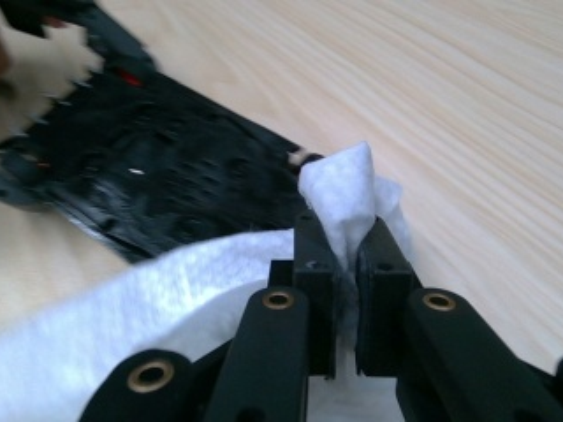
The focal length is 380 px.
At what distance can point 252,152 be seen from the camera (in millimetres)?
139

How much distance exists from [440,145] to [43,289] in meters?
0.176

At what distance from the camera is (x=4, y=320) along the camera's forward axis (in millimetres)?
145

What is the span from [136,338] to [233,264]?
0.119ft

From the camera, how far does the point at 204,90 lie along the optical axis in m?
0.212

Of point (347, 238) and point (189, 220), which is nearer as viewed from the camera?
point (347, 238)

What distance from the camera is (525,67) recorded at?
0.195 metres

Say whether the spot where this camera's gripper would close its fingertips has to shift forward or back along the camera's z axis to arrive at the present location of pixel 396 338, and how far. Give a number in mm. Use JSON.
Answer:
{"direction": "back", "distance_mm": 39}

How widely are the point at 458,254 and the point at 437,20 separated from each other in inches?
6.40

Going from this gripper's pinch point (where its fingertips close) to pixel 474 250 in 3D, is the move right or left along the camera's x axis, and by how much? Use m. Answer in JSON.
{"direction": "right", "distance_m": 0.059}

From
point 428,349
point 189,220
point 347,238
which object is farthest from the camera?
point 189,220

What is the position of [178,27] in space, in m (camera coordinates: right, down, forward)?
(-0.068, -0.121, 0.254)

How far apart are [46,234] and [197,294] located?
100mm

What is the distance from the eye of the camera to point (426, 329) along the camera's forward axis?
0.059m

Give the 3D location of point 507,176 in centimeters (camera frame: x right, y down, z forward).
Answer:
(9.5, -1.4, 15.7)

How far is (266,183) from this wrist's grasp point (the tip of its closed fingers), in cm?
2.8

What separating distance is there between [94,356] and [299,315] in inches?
3.07

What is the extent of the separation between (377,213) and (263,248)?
31mm

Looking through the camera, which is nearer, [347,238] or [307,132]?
[347,238]

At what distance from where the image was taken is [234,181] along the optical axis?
5.34 inches

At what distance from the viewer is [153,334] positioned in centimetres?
10.7

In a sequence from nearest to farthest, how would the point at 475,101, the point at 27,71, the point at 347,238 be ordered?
1. the point at 347,238
2. the point at 475,101
3. the point at 27,71

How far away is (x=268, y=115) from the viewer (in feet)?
0.639

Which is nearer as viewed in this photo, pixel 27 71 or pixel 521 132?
pixel 521 132

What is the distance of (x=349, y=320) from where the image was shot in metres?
0.086

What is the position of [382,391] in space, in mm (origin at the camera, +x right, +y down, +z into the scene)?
(23, 41, 86)

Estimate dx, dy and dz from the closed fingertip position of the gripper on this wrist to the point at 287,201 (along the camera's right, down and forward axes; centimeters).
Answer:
(-1.1, -1.0, 1.0)
